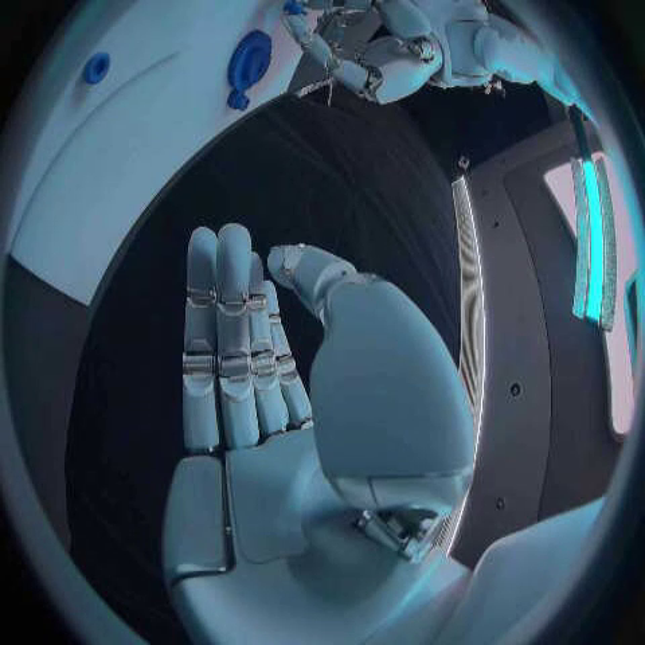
[INFO] lens-to-pixel [450, 308] distance (feet): 4.2
[INFO] pixel [442, 300] depth (from camera) (feet): 4.0
[INFO] range pixel [450, 308] to pixel [442, 300] (feet): 0.5
